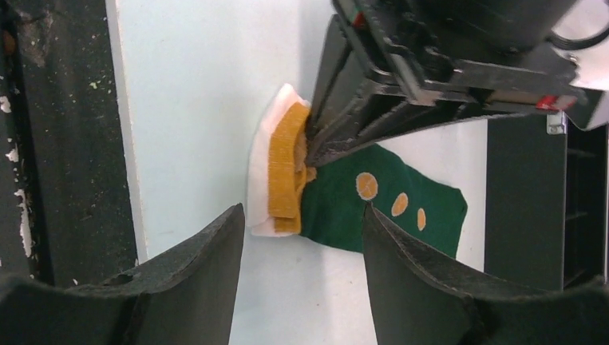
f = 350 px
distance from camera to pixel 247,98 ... 0.19 m
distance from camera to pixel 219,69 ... 0.18 m
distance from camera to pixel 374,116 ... 0.17 m
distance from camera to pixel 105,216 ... 0.15 m
